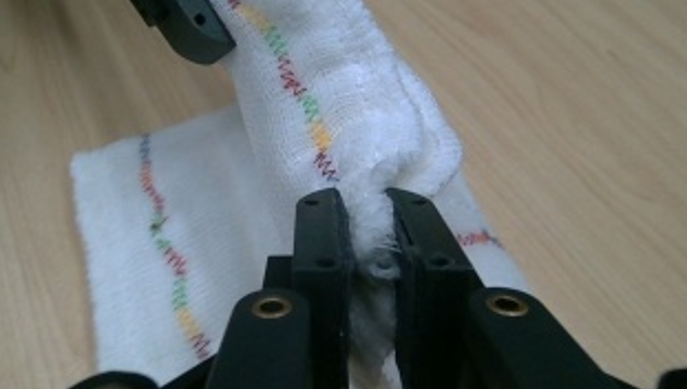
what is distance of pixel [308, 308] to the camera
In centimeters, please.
6.6
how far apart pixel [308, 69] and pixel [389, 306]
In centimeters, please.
6.3
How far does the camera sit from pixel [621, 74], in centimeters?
27.0
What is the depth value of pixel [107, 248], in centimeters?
17.2
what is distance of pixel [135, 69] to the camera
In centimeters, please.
22.2
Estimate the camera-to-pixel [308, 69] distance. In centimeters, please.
12.0
